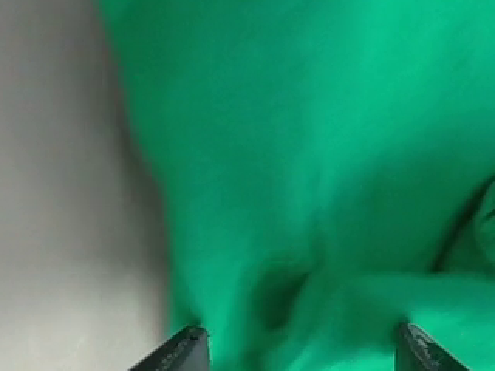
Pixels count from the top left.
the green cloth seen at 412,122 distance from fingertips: 2.6 in
